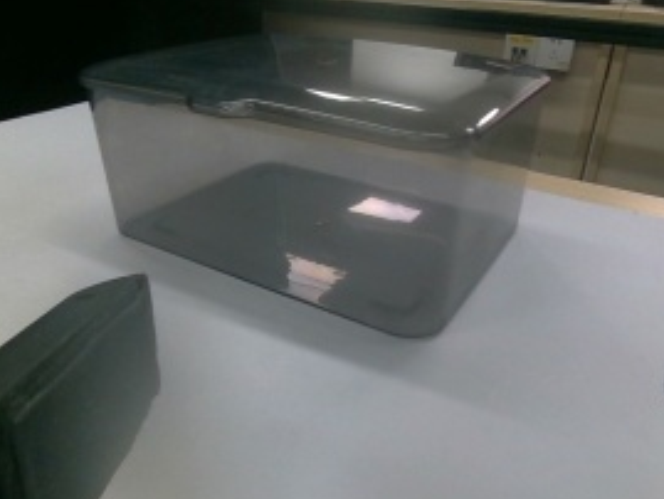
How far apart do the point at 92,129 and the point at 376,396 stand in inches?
17.86

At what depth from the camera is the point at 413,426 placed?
0.681 feet

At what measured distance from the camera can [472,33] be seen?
1412mm

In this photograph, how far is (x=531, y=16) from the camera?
1.041 m

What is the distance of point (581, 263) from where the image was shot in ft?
1.035

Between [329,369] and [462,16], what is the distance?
42.43 inches

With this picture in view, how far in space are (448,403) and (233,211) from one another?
0.471 feet

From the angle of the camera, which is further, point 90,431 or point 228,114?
point 228,114

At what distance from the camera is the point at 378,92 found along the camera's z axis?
24.8cm

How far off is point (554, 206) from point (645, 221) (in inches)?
2.44

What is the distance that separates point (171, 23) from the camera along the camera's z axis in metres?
1.496

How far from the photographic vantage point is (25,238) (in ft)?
1.136

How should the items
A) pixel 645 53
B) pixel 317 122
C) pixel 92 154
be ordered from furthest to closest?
1. pixel 645 53
2. pixel 92 154
3. pixel 317 122

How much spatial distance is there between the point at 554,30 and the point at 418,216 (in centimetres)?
99.6

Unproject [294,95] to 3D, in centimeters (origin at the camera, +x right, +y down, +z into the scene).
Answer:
(-1.6, -7.0, 24.7)

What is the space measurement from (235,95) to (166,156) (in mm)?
63

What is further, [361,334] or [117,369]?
[361,334]

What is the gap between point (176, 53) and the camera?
341 millimetres

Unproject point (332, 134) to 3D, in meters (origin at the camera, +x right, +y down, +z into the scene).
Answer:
(0.000, -0.048, 0.225)

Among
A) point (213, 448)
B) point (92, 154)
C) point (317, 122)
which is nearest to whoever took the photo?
point (213, 448)

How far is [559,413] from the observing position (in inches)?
8.28

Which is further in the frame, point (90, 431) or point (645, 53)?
point (645, 53)

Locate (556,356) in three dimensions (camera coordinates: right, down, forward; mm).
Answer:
(104, 50, 241)
